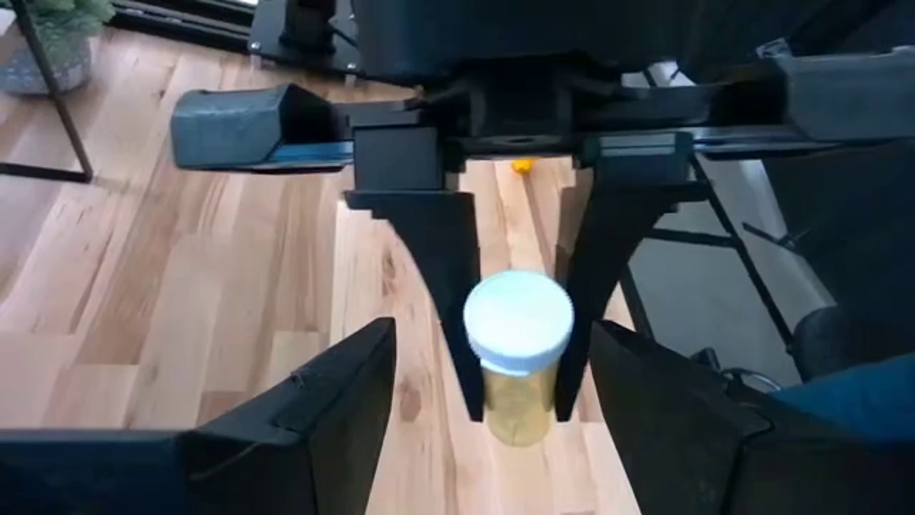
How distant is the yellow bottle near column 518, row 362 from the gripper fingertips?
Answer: 6 mm.
